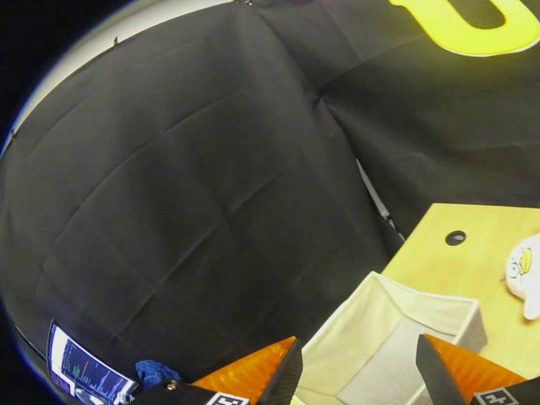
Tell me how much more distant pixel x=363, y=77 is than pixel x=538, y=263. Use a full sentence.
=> Pixel x=363, y=77 sits deeper in the scene than pixel x=538, y=263, by 466 mm.
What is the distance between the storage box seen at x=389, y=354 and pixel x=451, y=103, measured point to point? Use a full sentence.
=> A straight line from the storage box seen at x=389, y=354 to pixel x=451, y=103 would be 686 mm long.
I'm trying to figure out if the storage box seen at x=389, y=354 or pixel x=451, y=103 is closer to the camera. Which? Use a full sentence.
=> Out of the storage box seen at x=389, y=354 and pixel x=451, y=103, closest to the camera is the storage box seen at x=389, y=354.
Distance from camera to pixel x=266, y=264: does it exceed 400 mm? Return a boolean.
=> true
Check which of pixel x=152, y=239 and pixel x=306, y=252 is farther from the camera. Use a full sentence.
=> Of pixel x=152, y=239 and pixel x=306, y=252, the camera is farther from pixel x=306, y=252.
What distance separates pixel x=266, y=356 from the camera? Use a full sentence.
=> The distance between the camera and pixel x=266, y=356 comes out to 110 mm.
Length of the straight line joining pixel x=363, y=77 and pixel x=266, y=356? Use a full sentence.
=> A straight line from pixel x=363, y=77 to pixel x=266, y=356 would be 822 mm long.
